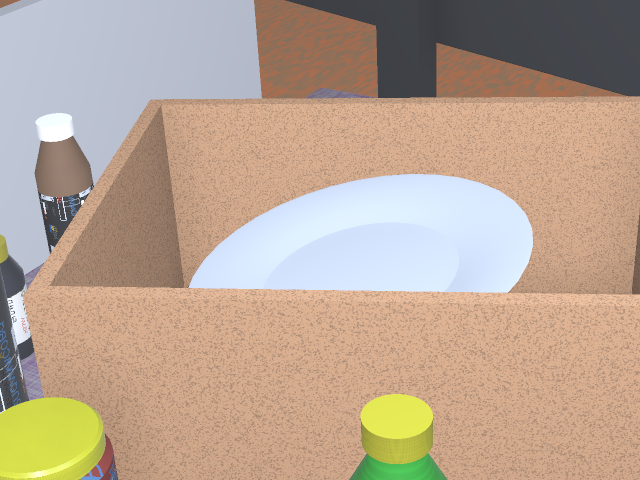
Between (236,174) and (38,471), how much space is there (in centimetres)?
37.4

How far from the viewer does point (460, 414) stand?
64.4 centimetres

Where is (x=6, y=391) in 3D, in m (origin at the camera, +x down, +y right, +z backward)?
(0.100, -0.207, -0.739)

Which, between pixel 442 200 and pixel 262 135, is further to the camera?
pixel 262 135

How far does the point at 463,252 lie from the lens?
0.770 meters

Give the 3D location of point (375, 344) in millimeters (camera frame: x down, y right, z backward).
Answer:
(59, 31, -627)

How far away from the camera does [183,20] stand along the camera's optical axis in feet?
4.183

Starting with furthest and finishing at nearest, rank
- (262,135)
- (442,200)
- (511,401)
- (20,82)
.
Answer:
1. (20,82)
2. (262,135)
3. (442,200)
4. (511,401)

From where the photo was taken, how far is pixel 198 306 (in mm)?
628

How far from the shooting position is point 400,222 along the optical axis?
0.830 meters

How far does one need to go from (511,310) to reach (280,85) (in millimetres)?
2680

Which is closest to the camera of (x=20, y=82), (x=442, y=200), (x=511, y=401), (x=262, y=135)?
(x=511, y=401)

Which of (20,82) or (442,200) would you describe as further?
(20,82)

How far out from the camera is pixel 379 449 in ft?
1.495

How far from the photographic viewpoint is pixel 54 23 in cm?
110.4

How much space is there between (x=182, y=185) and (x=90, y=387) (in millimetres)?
289

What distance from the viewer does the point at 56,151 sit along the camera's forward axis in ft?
3.037

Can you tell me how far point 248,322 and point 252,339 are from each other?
1.2cm

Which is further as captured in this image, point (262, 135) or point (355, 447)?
point (262, 135)

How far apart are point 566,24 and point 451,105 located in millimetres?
151

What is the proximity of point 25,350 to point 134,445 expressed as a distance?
0.778 ft

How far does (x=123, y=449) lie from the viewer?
0.685m

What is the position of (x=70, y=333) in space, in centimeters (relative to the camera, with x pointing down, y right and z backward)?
(5.4, -14.4, -64.7)
